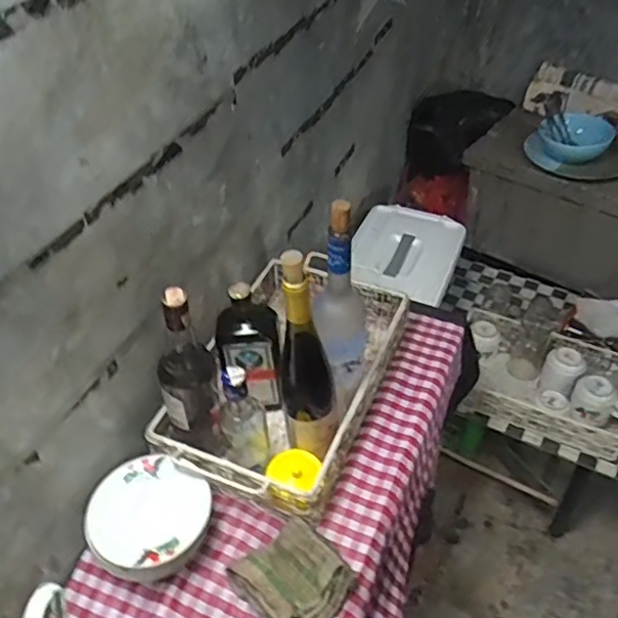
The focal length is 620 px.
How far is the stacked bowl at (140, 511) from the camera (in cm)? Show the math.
Opposite edges: (84, 518), (210, 518)
Real size ~ 16.2 cm
Apparent size = 210 - 84 = 126 px
Distance from the camera = focal length * real size / apparent size = 620 * 16.2 / 126 = 79.7 cm
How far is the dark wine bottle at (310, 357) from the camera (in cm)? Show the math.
Opposite edges: (291, 249), (322, 461)
Real size ~ 26.9 cm
Apparent size = sqrt((322 - 291)**2 + (461 - 249)**2) = 214 px
Distance from the camera = focal length * real size / apparent size = 620 * 26.9 / 214 = 77.9 cm
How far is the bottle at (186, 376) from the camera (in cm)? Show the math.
Opposite edges: (181, 288), (191, 444)
Real size ~ 20.0 cm
Apparent size = sqrt((191 - 181)**2 + (444 - 288)**2) = 156 px
Distance from the camera = focal length * real size / apparent size = 620 * 20.0 / 156 = 79.5 cm
